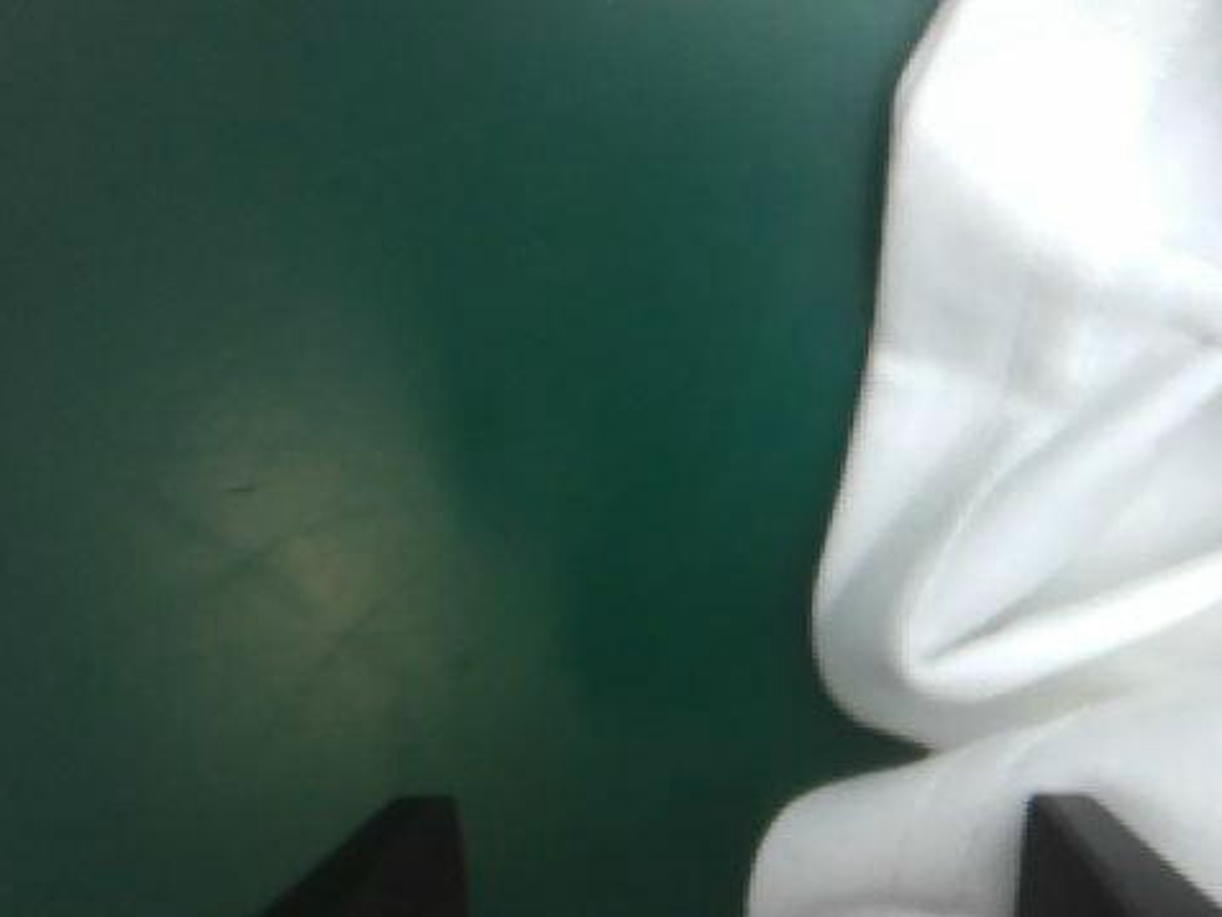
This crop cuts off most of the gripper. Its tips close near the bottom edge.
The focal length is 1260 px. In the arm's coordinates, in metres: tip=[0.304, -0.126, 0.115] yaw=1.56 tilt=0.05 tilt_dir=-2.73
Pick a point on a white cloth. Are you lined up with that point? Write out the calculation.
White cloth: at (1197, 544)
Where the gripper would land: (756, 719)
Offset right in the picture ~ 0.049 m
Offset up in the picture ~ 0.024 m
Picture right, in the arm's axes = (cos(yaw), sin(yaw)) = (cos(1.56), sin(1.56)) = (0.011, 1.000)
Picture up, in the arm's axes = (-sin(yaw), cos(yaw)) = (-1.000, 0.011)
Move = offset right * picture right + offset up * picture up = 0.049 * (0.011, 1.000) + 0.024 * (-1.000, 0.011) = (-0.023, 0.049) m
Goal = tip + move = (0.304, -0.126) + (-0.023, 0.049) = (0.281, -0.077) m
Length of the move = sqrt((-0.023)**2 + 0.049**2) = 0.054 m
Lined up (within 0.02 m)? 0.054 >= 0.02, so no
